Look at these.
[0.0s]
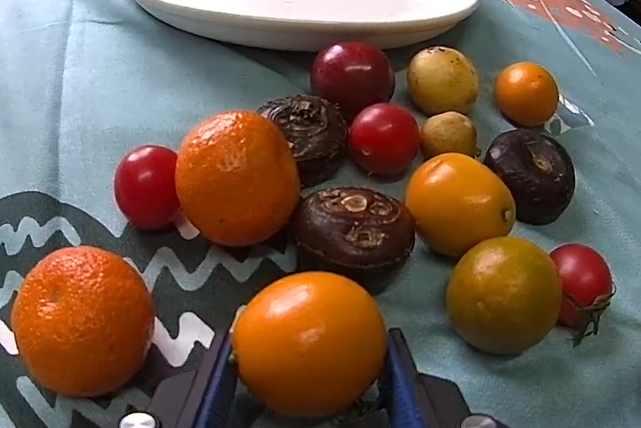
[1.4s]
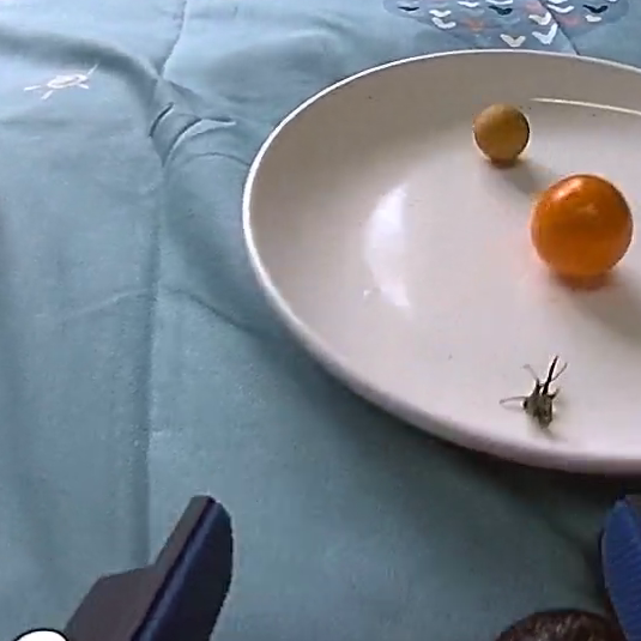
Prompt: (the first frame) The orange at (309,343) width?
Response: About 3.8 cm.

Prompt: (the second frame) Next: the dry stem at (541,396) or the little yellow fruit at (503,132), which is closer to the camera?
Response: The dry stem.

